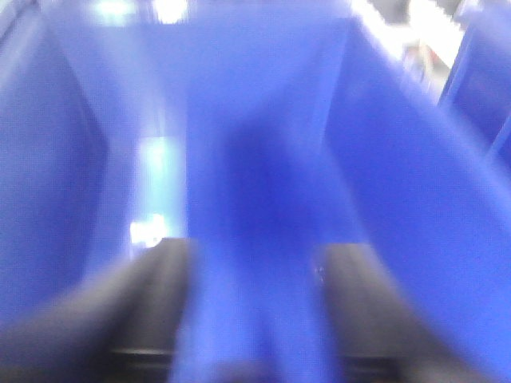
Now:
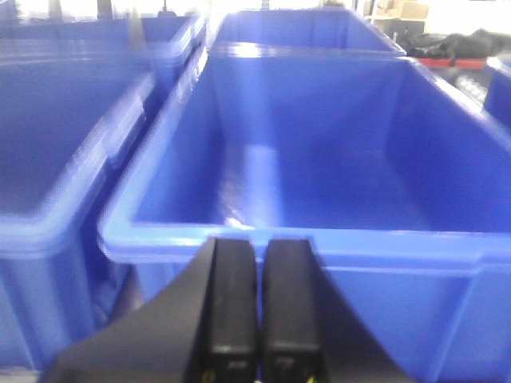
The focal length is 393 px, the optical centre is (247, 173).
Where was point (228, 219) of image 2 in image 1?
hidden
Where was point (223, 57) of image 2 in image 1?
[74, 20]
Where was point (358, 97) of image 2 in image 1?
[287, 70]
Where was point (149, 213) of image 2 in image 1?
out of view
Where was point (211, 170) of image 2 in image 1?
[81, 202]
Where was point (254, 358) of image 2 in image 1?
moved
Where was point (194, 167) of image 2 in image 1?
[21, 250]
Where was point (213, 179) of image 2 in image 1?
[85, 217]
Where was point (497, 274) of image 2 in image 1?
out of view
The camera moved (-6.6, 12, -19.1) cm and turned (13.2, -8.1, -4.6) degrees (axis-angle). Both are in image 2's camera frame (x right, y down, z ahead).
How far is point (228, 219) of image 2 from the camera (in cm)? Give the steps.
Match in image 1: hidden, so can't triangulate
Depth by eye ≈ 52.8 cm
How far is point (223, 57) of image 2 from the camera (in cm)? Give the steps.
Match in image 1: (74, 20)
Lens distortion: small
Without the rotation = (74, 20) rotated by (-13.2, 8.1, 4.6) degrees = (153, 112)
Shift in x = 153 - 223 = -70 px
Pixels from centre = 153 - 247 = -94 px
Depth = (focal length · move right - pixels from centre · move ahead) / shift = (393 · (-6.6) - (-94) · (-19.1)) / (-70) = (-2593.8 - 1795.4) / (-70) = -4389.2 / (-70) = 62.7 cm
